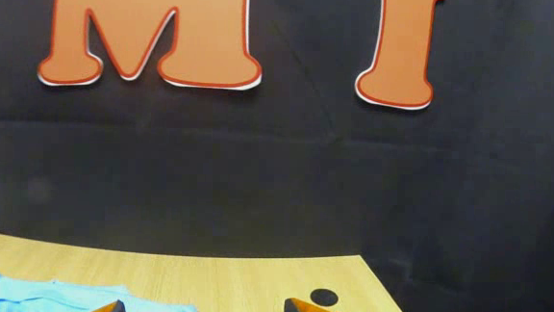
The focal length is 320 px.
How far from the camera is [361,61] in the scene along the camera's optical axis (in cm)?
44.2

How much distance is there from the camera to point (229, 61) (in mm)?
412

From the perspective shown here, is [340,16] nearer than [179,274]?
Yes

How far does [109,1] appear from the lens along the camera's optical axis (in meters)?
0.34

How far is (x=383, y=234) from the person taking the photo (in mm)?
601

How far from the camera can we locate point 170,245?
531 millimetres

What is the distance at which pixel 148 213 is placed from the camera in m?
0.49

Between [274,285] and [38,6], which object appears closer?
[38,6]

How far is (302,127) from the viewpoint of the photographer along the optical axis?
471 millimetres

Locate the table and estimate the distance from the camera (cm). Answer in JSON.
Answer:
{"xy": [245, 301], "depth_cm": 44.6}

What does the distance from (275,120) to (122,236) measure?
36.8 cm

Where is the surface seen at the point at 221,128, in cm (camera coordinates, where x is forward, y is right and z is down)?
(45.2, -8.1, -4.7)

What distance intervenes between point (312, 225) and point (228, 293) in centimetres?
20.6

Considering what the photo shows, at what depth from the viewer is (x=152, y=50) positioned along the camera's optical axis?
0.39 meters

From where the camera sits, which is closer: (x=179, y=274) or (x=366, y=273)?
(x=179, y=274)

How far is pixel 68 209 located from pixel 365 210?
556 mm

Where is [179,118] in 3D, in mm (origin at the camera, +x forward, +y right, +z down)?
(434, -141, -63)

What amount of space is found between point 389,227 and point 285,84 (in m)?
0.39
